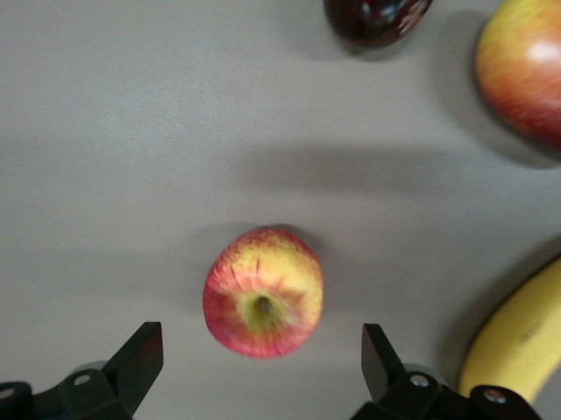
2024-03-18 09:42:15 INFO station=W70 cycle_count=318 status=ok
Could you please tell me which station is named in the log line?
The station named in the log line is W70.
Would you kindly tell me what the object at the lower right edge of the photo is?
A banana.
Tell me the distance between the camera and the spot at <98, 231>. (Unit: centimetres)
about 24.5 cm
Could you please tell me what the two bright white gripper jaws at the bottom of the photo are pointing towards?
The jaws are black, not white.
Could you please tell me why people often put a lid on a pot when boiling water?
A lid traps heat and steam, so the water boils faster.
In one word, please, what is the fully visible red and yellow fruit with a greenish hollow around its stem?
Apple
